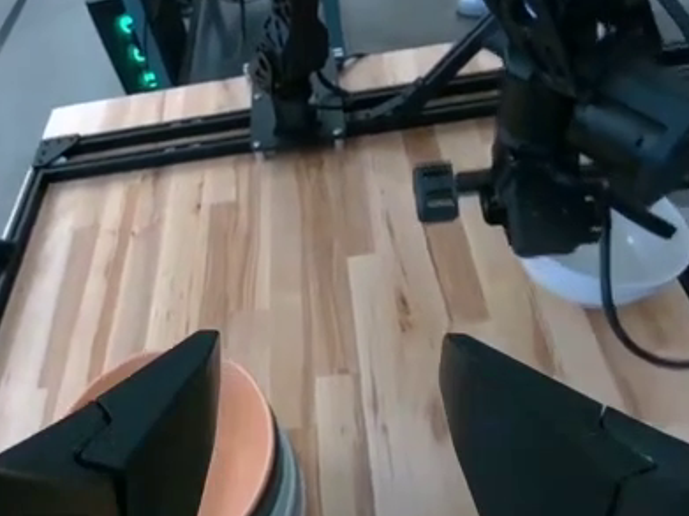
The distance between the lens and the point at x=517, y=478 is 8.0 centimetres.
Measured from the camera, the point at x=166, y=485 is 7.3 centimetres away.
Looking through the camera, the point at x=369, y=340 is about 56.6 centimetres away.
As far as I can tell, the point at x=406, y=173 is 71.2 centimetres from the camera.
The point at x=321, y=293 has a depth from the camera of 60.8 centimetres.
In camera coordinates, the point at x=298, y=110 has a depth of 72.8 centimetres.
The straight-line distance between the point at x=369, y=340 and the point at x=321, y=293 is 7.8 centimetres.
